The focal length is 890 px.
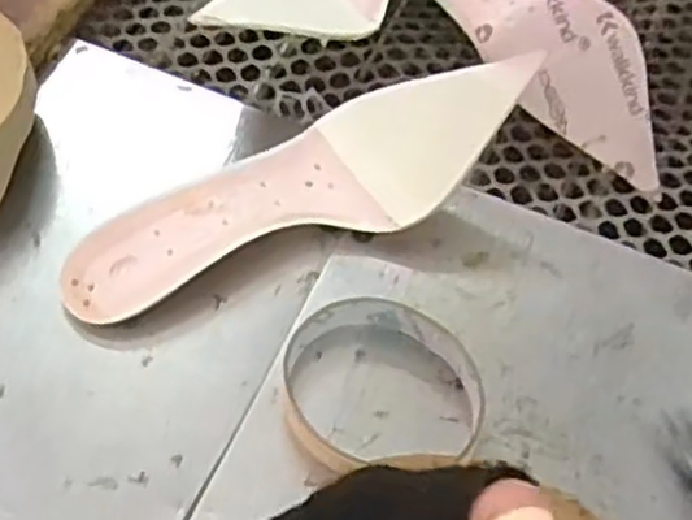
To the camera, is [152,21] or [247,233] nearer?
[247,233]

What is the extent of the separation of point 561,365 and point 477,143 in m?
0.105

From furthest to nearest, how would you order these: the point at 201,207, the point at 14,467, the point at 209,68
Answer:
the point at 209,68
the point at 201,207
the point at 14,467

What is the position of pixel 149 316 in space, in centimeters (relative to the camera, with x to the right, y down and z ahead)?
(-8.7, 2.5, 39.2)

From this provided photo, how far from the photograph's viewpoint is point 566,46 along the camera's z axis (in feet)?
1.460

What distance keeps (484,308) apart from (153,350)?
149 millimetres

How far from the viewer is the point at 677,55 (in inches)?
20.83

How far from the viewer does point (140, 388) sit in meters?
0.378

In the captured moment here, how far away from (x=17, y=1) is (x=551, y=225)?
29.8 cm

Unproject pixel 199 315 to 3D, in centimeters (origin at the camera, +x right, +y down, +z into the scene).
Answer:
(-6.6, 2.5, 39.7)

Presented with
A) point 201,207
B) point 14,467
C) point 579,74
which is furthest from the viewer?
point 579,74

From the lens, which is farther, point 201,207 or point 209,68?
point 209,68

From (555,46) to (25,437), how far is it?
0.306 metres

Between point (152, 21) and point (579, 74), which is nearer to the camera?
point (579, 74)

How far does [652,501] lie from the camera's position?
36.0 cm

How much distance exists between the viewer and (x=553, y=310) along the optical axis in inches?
16.07

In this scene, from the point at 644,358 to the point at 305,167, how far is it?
179mm

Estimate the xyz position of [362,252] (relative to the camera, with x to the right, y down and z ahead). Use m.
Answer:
(0.008, -0.003, 0.418)

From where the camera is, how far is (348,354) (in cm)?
39.4

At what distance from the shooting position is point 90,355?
38.4 cm

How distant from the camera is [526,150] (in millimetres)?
473

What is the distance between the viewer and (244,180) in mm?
419

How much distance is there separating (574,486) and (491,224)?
0.131m
